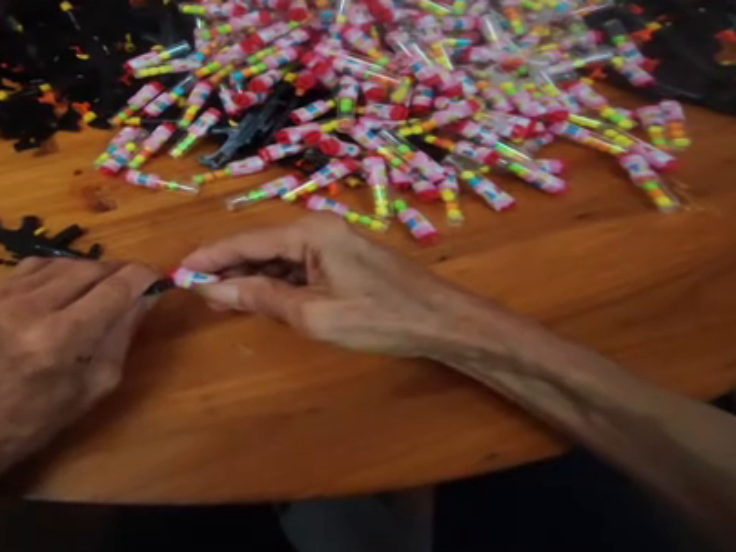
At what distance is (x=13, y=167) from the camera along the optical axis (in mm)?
366

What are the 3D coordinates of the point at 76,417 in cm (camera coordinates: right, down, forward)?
(-12.9, 8.3, 25.7)

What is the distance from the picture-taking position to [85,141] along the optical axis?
0.39 metres

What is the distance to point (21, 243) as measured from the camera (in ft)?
1.08

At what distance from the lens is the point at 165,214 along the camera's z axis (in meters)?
0.36

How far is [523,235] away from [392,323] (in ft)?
0.53

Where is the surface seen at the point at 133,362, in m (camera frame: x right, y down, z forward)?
(-0.127, 0.063, 0.314)

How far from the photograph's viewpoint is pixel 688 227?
0.41m

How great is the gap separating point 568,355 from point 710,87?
345 millimetres

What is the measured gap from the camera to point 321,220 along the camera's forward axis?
268 millimetres

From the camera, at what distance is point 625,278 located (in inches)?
15.15

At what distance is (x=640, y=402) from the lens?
0.912 ft

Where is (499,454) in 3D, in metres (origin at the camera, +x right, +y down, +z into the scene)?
(0.049, 0.097, 0.322)

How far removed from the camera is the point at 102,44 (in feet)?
1.18
